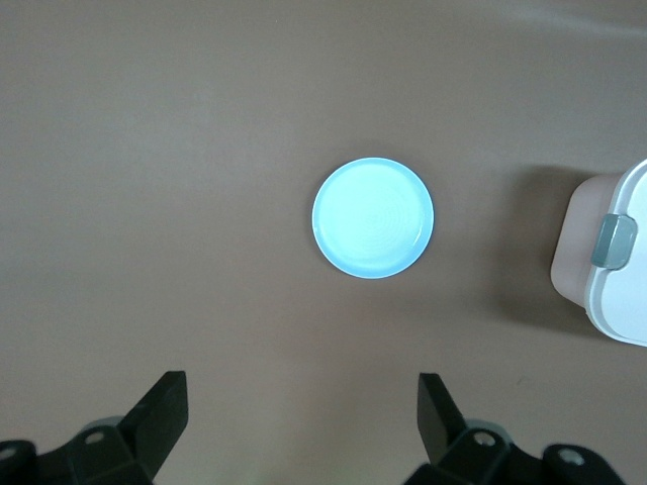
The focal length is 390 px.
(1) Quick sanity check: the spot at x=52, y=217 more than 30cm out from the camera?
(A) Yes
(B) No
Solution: A
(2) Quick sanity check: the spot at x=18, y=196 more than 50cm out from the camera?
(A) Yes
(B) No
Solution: A
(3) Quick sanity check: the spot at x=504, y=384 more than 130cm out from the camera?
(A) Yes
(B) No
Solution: B
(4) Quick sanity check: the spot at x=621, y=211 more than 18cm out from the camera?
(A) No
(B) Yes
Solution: B
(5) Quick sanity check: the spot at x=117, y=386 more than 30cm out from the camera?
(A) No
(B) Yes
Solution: B
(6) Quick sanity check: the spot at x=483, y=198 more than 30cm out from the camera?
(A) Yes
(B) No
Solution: A
